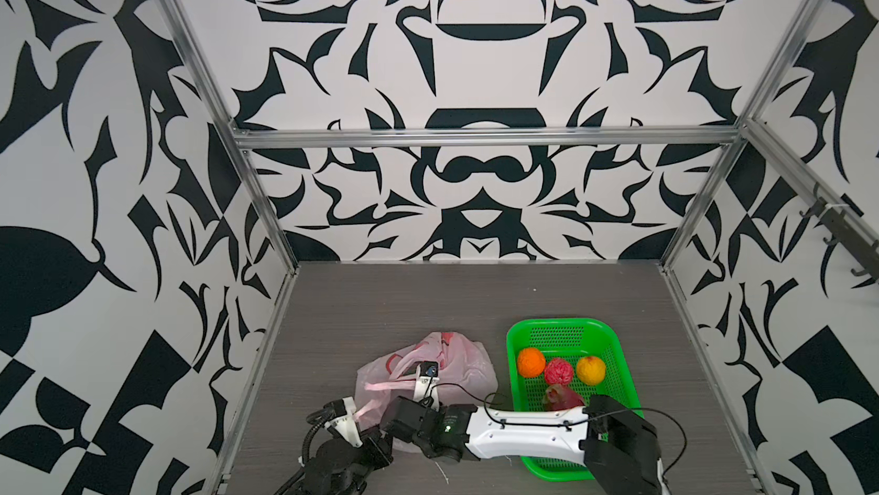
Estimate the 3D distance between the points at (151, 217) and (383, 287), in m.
0.59
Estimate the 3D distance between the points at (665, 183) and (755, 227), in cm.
25.8
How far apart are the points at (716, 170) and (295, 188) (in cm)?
111.5
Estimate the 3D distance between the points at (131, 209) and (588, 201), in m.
1.04
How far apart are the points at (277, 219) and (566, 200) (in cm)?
83.4
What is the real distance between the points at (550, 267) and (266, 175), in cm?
86.6
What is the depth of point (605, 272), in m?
1.26
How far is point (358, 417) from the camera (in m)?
0.65
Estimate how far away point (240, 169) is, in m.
1.01
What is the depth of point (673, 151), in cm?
101.6
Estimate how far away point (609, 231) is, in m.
1.21
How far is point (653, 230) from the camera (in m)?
1.20
